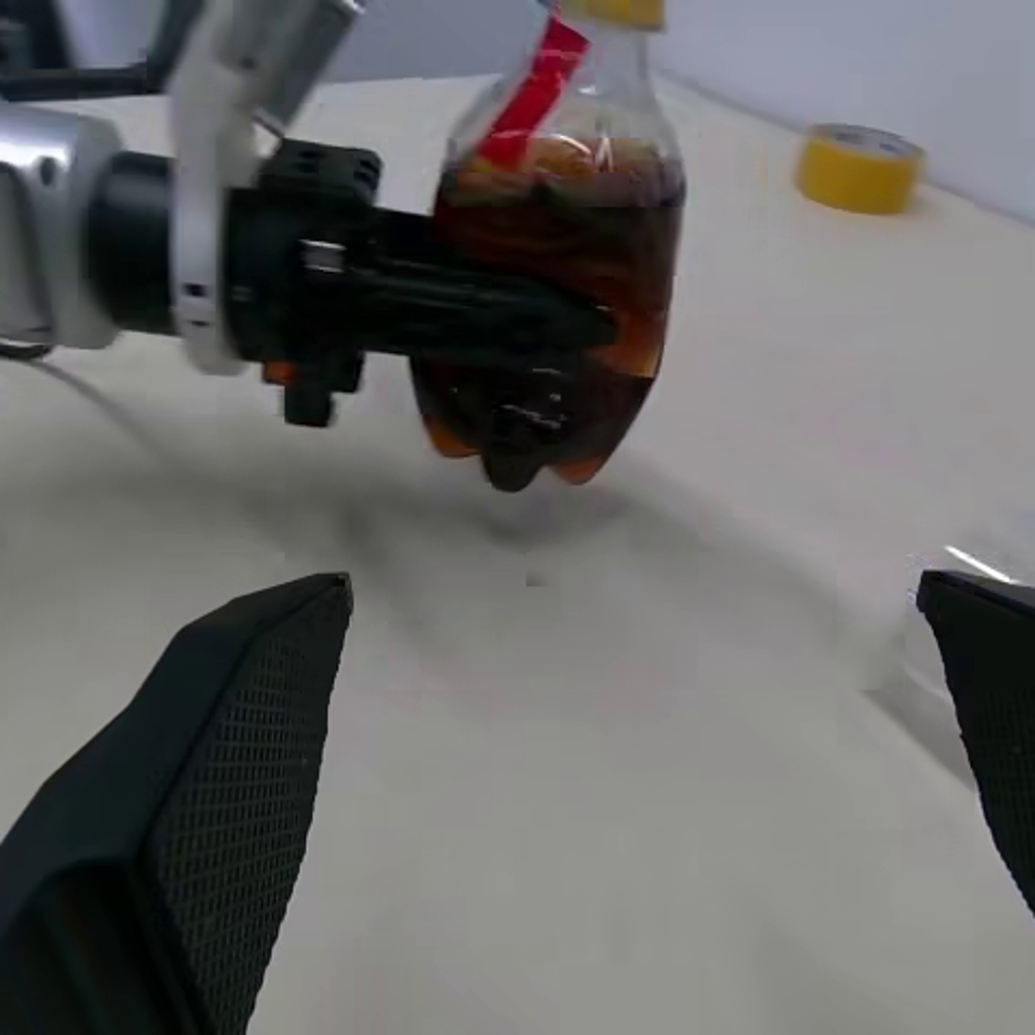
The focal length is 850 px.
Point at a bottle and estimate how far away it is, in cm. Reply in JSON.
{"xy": [563, 182], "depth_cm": 22.4}
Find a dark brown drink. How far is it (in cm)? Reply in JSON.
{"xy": [587, 227], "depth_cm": 22.9}
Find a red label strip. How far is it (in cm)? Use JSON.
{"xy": [563, 48], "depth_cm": 22.8}
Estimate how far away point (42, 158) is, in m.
0.221
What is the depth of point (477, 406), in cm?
25.9
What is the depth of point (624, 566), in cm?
30.2
